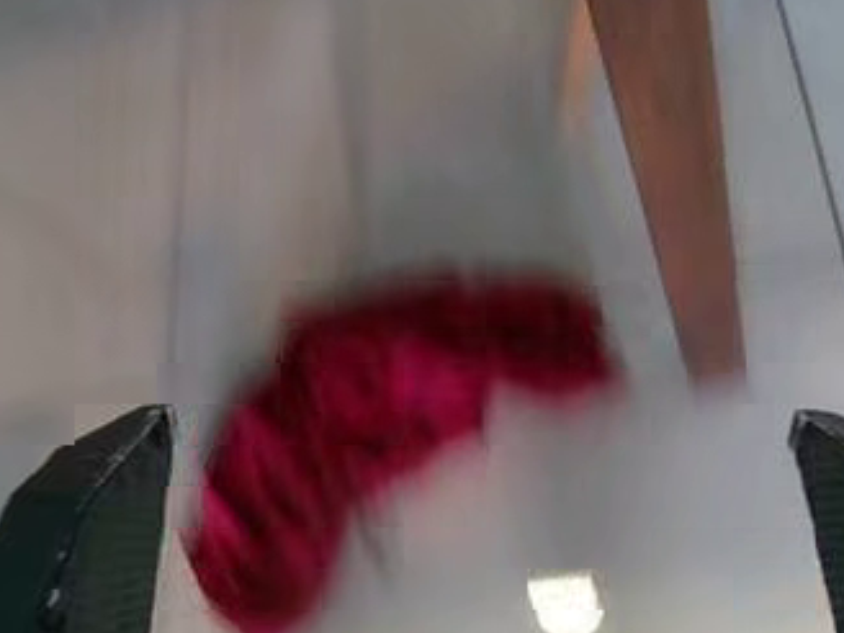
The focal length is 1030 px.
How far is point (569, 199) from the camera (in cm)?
88.3
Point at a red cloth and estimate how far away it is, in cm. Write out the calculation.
Location: (389, 374)
Endpoints: (189, 555), (543, 280)
Apparent size = √((543 - 189)² + (555 - 280)²) = 448 px
True size ≈ 36.9 cm
Depth = focal length × true size / apparent size = 1030 × 36.9 / 448 = 84.8 cm
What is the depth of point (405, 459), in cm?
80.6
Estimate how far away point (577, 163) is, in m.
0.90
